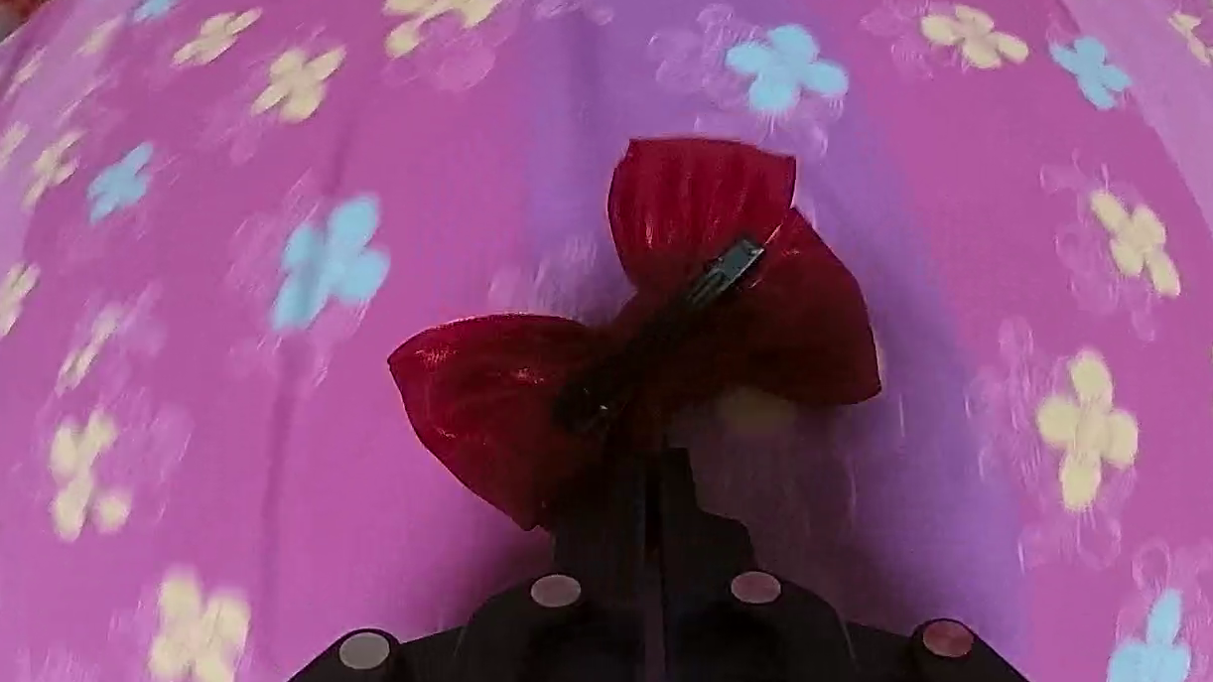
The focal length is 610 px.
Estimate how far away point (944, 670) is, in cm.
6.1
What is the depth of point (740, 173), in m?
0.147
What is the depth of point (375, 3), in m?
0.204
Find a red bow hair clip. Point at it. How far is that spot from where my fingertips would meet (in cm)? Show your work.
Where the fingertips would meet: pixel (640, 480), depth ≈ 12.9 cm
Red bow hair clip: pixel (741, 295), depth ≈ 13.3 cm
Forward = object depth − fingertip depth = 13.3 − 12.9 = 0.4 cm
Right of the fingertips ≈ 2.2 cm
Down from the fingertips ≈ -4.0 cm
Distance = √(forward² + right² + down²) = √(0.4² + 2.2² + (-4.0)²) = 4.6 cm
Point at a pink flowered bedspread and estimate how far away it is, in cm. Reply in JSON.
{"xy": [130, 282], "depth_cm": 15.8}
